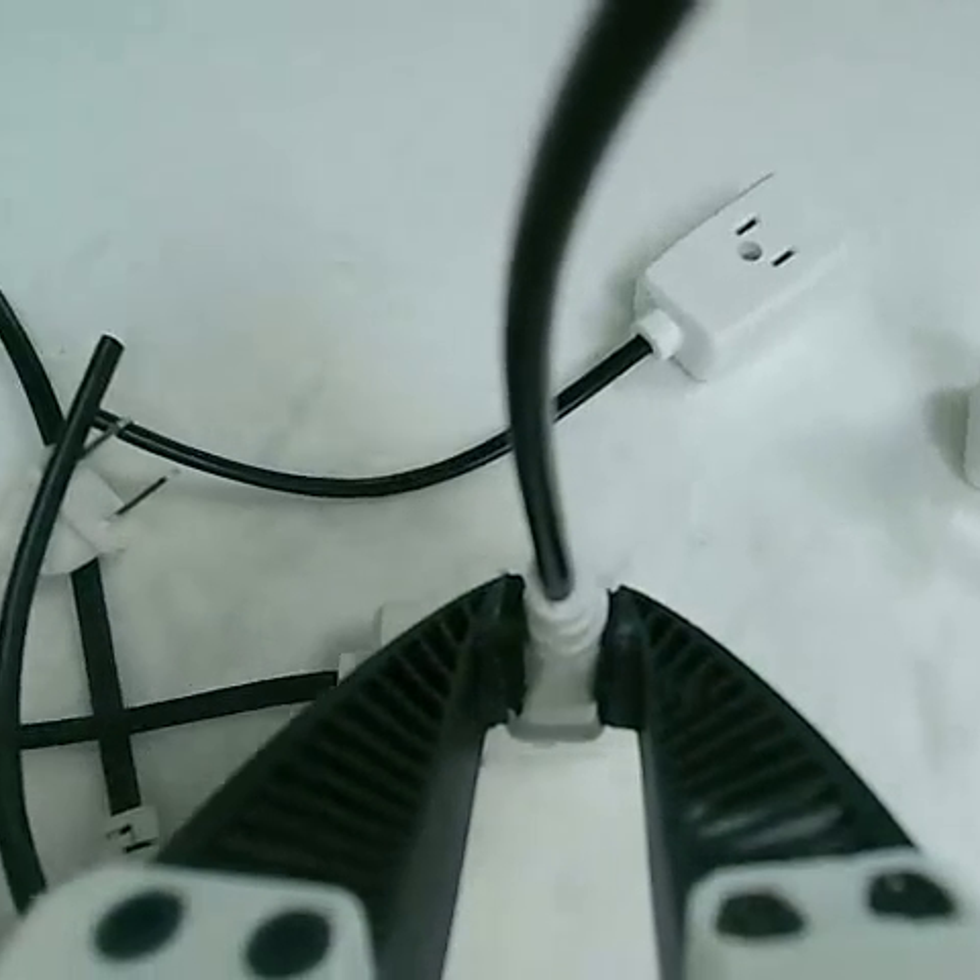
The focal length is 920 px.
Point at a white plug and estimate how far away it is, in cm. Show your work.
Pixel: (736, 280)
Edge pixels: (700, 227), (779, 334)
Size in pixels = √((779 - 700)² + (334 - 227)²) = 133 px
Physical size ≈ 3.2 cm
Depth = focal length × physical size / size in pixels = 920 × 3.2 / 133 = 22.1 cm
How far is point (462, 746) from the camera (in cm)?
10.9
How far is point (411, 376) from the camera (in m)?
0.217
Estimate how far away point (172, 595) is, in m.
0.187
